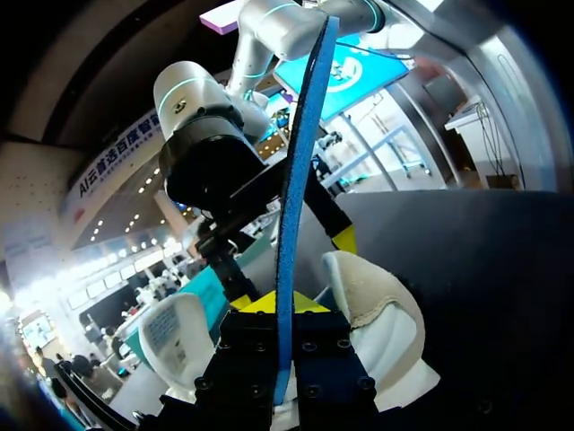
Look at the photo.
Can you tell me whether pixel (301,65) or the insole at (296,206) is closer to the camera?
The insole at (296,206).
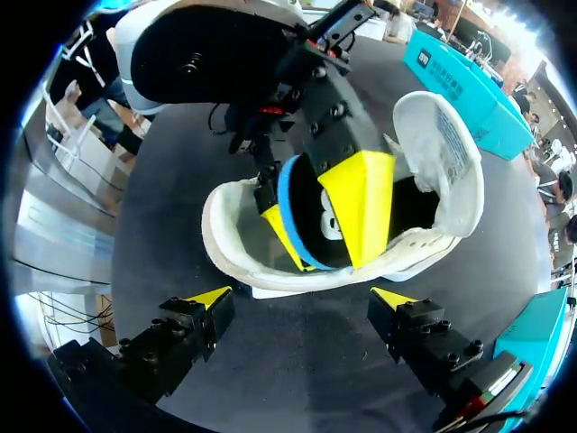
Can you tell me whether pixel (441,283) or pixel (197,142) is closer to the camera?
Pixel (441,283).
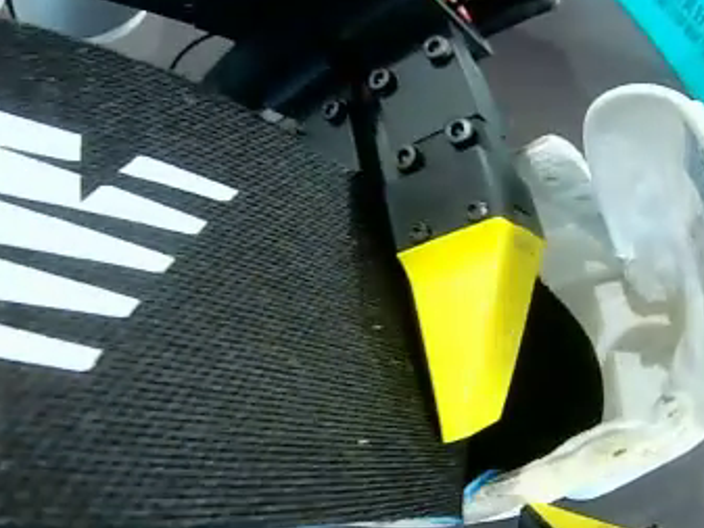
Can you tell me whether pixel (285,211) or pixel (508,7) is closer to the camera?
Pixel (285,211).
